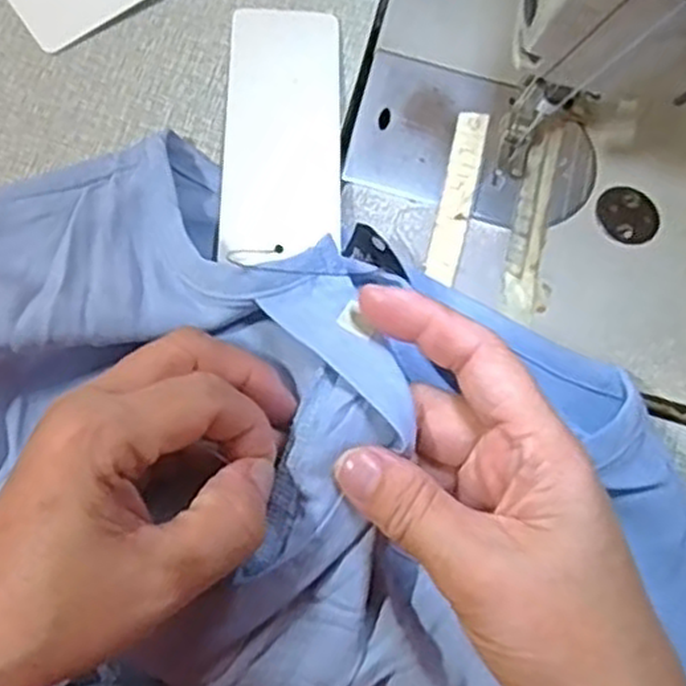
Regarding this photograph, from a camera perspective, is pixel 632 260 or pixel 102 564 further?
pixel 632 260

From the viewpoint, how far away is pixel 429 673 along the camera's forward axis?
274mm

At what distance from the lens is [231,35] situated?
32.8 cm

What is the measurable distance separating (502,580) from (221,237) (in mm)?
150

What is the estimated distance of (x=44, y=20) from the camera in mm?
314

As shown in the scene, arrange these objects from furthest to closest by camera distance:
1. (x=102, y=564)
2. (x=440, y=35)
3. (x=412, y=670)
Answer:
(x=440, y=35) → (x=412, y=670) → (x=102, y=564)

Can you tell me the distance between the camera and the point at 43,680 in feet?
0.71

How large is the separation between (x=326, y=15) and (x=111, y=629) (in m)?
0.25

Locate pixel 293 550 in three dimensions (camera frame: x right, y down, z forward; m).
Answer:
(-0.016, 0.062, 0.254)

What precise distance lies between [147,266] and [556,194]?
0.17 metres

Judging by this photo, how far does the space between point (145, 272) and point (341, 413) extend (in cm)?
8.4

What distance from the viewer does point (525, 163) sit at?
0.33m

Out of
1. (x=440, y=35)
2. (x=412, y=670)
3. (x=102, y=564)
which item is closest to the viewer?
(x=102, y=564)

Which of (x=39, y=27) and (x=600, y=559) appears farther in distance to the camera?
(x=39, y=27)

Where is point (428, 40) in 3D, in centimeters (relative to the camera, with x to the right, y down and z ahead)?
(3.6, -12.9, 34.6)

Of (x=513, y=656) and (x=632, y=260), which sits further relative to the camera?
(x=632, y=260)

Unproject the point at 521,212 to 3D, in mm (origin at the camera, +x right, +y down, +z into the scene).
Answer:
(69, -52, 329)

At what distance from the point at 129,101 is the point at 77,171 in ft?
0.13

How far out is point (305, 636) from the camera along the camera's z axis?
0.885ft

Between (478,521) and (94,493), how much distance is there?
4.22 inches

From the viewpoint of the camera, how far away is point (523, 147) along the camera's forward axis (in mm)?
333

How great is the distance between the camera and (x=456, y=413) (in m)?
0.26

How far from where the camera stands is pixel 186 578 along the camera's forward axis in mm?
222
